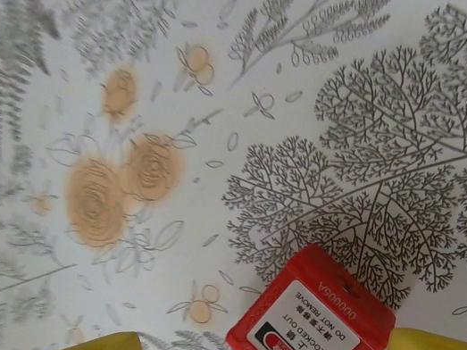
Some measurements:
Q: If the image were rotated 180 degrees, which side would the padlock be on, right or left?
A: left
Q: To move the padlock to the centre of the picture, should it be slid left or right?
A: left
